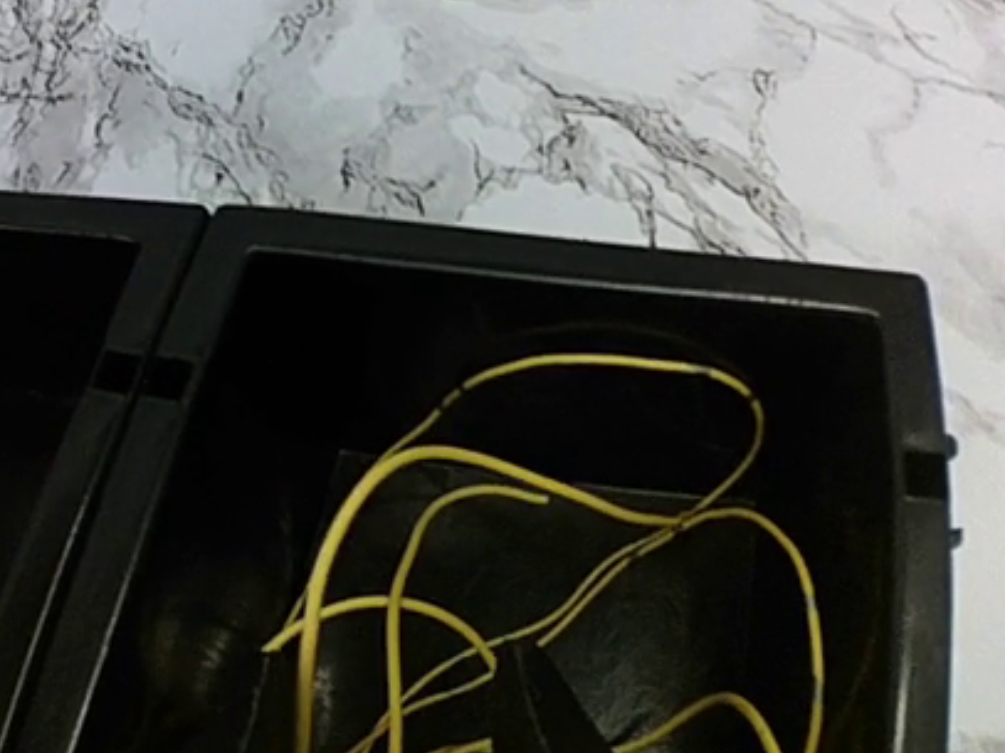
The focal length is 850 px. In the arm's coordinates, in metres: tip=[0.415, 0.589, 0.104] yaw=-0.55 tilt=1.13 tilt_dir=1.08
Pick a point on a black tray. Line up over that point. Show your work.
Black tray: pixel (319, 329)
Spot straight below the gripper: (439, 742)
Error right in the image ~ -0.015 m
Error up in the image ~ 0.066 m
Image right, in the arm's axes = (cos(yaw), sin(yaw)) = (cos(-0.55), sin(-0.55)) = (0.853, -0.523)
Image up, in the arm's axes = (-sin(yaw), cos(yaw)) = (0.523, 0.853)
Move = error right * image right + error up * image up = -0.015 * (0.853, -0.523) + 0.066 * (0.523, 0.853) = (0.022, 0.064) m
Target = tip + move = (0.415, 0.589) + (0.022, 0.064) = (0.437, 0.653) m
Length of the move = sqrt(0.022**2 + 0.064**2) = 0.068 m
Lined up already (within 0.02 m)? 0.068 >= 0.02, so no
